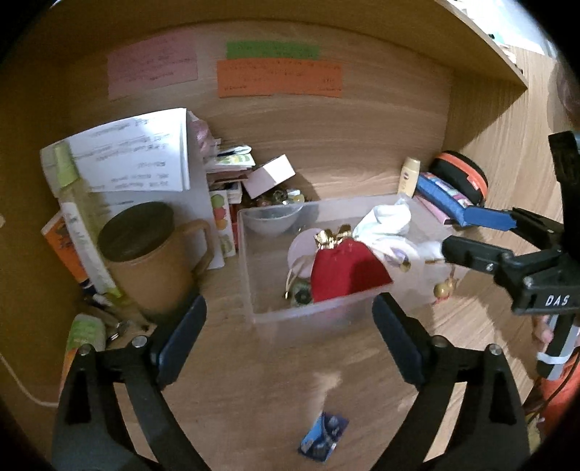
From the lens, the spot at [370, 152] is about 41.1 cm away.
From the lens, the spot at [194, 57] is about 22.4 cm away.
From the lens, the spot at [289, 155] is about 36.9 cm away.
